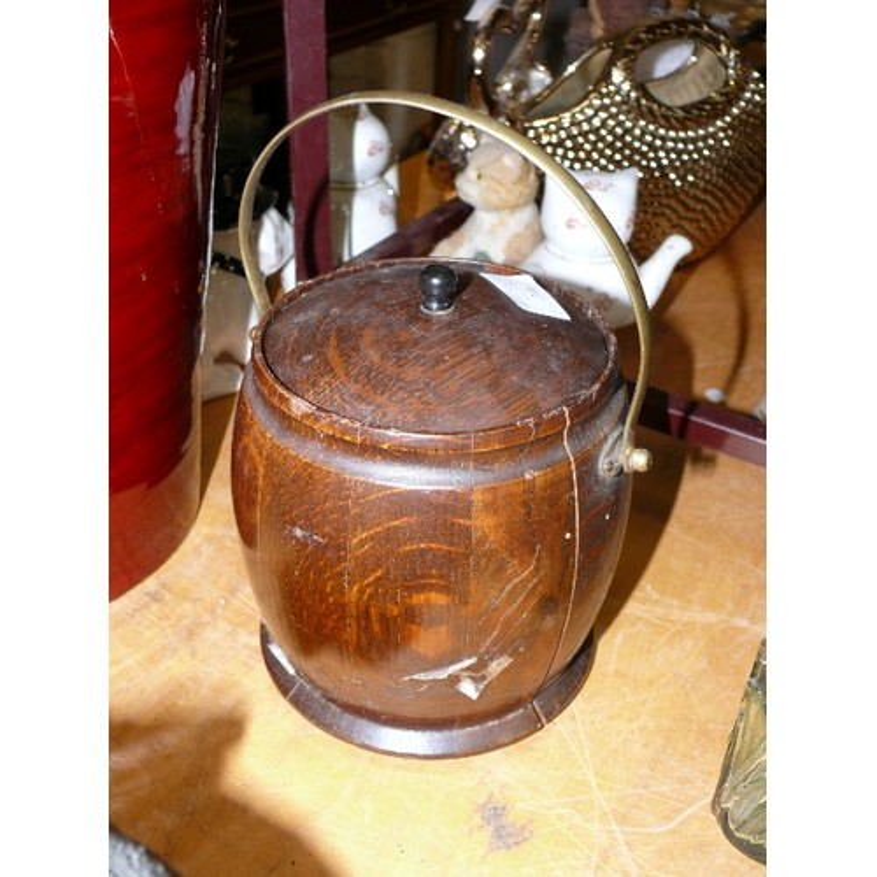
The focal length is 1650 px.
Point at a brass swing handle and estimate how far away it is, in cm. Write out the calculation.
Pixel: (530, 153)
Edge pixels: (288, 125), (649, 321)
Apparent size = sqrt((649 - 288)**2 + (321 - 125)**2) = 411 px
Real size ~ 15.6 cm
Distance from the camera = focal length * real size / apparent size = 1650 * 15.6 / 411 = 62.6 cm
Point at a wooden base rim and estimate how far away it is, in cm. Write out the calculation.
Pixel: (425, 735)
Edge pixels: (281, 693), (558, 714)
Apparent size = sqrt((558 - 281)**2 + (714 - 693)**2) = 278 px
Real size ~ 12.1 cm
Distance from the camera = focal length * real size / apparent size = 1650 * 12.1 / 278 = 71.8 cm
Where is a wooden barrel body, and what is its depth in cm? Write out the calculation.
Pixel: (427, 506)
Edge pixels: (416, 260), (441, 755)
Apparent size = sqrt((441 - 416)**2 + (755 - 260)**2) = 496 px
Real size ~ 19.4 cm
Distance from the camera = focal length * real size / apparent size = 1650 * 19.4 / 496 = 64.5 cm
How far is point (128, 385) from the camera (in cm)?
74.2
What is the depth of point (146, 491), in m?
0.79
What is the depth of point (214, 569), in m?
0.82
